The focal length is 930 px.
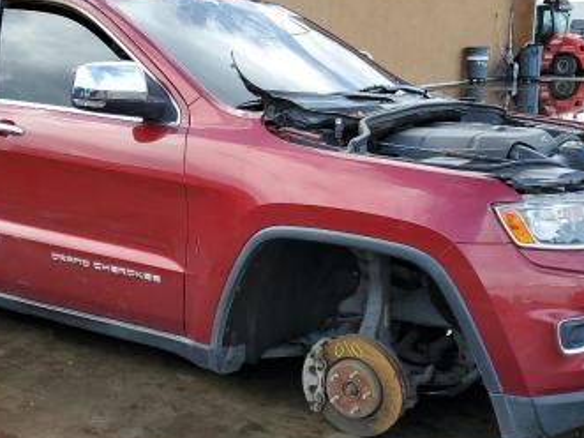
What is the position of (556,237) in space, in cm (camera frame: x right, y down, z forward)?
(87, 6, 313)

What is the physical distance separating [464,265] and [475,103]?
1.42 m

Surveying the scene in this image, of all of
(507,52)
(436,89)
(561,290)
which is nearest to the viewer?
(561,290)

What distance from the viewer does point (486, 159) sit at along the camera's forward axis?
3.42 m

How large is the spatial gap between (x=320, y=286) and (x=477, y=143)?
0.88m

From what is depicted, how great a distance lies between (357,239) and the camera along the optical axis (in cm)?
329

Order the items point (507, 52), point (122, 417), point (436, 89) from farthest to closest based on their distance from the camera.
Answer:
point (507, 52)
point (436, 89)
point (122, 417)

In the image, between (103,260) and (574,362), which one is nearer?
(574,362)

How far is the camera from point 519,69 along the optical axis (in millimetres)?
23279

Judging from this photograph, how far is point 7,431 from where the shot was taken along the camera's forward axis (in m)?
3.58

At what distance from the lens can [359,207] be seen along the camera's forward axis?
3.27 metres

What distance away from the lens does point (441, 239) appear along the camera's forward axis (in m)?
3.13

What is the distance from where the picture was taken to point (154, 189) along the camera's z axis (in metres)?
3.70

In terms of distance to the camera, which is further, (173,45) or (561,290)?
(173,45)

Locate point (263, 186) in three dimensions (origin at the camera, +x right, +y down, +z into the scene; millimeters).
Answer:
(-106, -120, 3442)

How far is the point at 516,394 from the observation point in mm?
3150

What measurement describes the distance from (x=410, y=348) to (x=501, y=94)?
16.6m

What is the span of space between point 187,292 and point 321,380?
2.09 feet

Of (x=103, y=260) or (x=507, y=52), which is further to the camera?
(x=507, y=52)

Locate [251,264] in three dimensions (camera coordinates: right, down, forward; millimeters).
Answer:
(-155, 172, 3524)

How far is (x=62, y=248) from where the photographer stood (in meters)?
3.98

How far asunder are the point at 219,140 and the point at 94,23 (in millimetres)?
890

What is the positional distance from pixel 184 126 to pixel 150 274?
62cm
